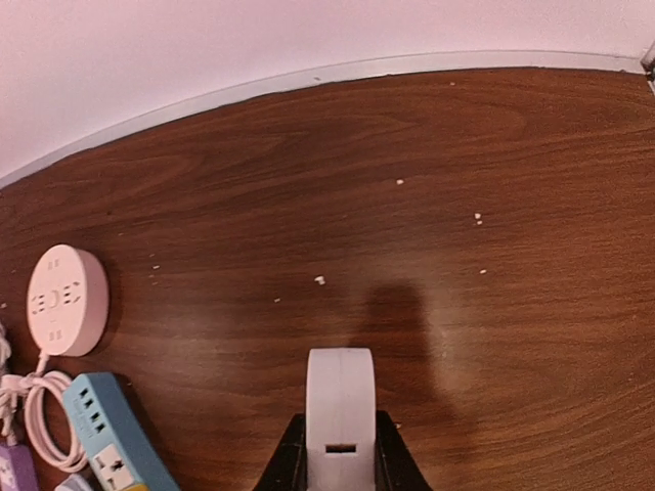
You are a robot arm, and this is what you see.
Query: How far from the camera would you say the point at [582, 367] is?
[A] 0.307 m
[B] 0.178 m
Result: B
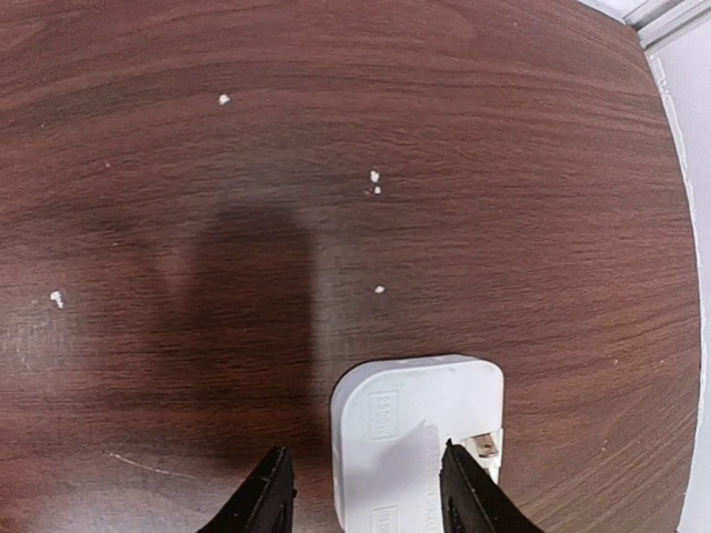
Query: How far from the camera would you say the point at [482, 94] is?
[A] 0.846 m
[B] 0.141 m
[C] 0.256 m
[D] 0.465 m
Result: B
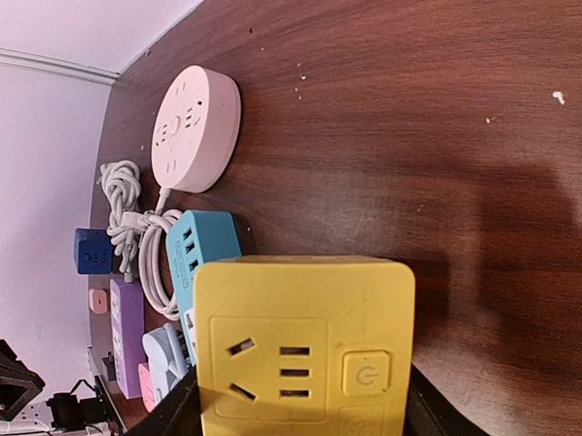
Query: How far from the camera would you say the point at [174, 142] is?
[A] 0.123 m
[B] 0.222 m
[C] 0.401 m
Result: B
